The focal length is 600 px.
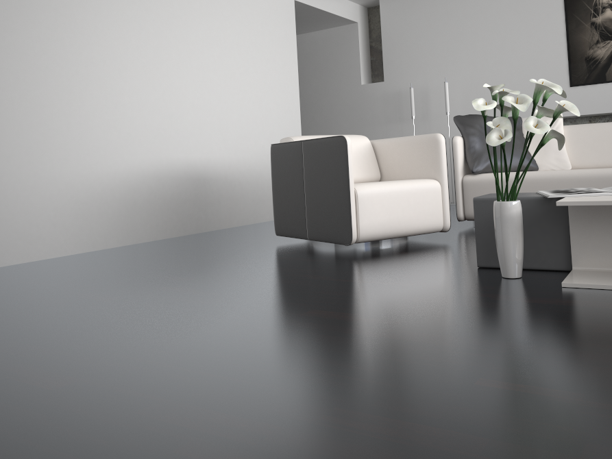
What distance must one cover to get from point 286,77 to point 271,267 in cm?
338

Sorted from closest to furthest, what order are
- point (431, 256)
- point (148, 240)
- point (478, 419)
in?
point (478, 419) → point (431, 256) → point (148, 240)

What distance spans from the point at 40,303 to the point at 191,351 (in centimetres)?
106

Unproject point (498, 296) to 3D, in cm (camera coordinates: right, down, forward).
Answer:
(68, 23, 219)

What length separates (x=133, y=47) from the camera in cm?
436

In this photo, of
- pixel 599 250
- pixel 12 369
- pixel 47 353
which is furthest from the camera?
pixel 599 250

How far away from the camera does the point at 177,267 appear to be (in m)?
3.24

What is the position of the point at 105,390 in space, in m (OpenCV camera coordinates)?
(-0.46, 0.37, 1.45)

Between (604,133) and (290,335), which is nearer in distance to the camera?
(290,335)

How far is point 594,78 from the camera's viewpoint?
5.90 metres

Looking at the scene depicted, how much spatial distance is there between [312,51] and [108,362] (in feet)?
21.6

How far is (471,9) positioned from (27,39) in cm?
474

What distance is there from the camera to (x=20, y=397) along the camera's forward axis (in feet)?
4.73

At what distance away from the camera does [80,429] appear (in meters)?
1.25

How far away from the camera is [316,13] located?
6692 mm

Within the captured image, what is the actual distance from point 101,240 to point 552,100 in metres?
4.63

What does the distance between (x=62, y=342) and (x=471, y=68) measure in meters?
5.75

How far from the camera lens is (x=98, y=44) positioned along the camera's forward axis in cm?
409

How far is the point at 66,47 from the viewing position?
12.8ft

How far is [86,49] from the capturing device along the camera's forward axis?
13.2ft

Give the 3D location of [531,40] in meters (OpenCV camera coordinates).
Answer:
(2.38, -1.98, 6.18)

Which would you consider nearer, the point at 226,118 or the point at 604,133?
the point at 604,133

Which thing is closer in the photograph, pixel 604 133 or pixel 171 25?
pixel 604 133
